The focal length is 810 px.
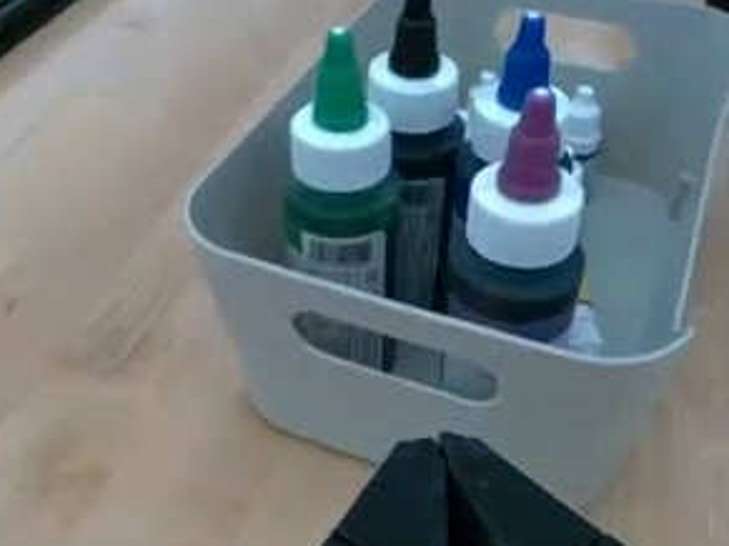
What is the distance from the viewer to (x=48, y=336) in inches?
12.14

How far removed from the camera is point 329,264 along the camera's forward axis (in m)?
0.246

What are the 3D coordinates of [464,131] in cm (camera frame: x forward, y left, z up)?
(25.8, -3.1, 4.4)

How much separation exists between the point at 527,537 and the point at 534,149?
0.130 m

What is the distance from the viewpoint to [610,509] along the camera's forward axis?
9.88 inches

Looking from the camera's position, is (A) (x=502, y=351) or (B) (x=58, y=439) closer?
(A) (x=502, y=351)

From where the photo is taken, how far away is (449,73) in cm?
25.2

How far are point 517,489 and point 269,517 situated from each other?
0.179 metres

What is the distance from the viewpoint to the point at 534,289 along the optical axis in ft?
0.669

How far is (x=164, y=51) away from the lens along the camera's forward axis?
18.70 inches

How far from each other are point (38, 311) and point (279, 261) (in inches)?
4.07

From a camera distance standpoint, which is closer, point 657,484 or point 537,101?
point 537,101

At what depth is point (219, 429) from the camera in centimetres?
27.5

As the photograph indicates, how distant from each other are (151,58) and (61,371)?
0.234m

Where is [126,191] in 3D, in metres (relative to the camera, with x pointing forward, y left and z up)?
(0.376, 0.110, 0.037)

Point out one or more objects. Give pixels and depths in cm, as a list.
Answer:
- grey tray [299,334]: 23.8 cm
- food coloring [429,159]: 25.0 cm

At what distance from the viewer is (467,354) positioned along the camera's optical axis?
198mm

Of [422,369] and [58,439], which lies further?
[58,439]
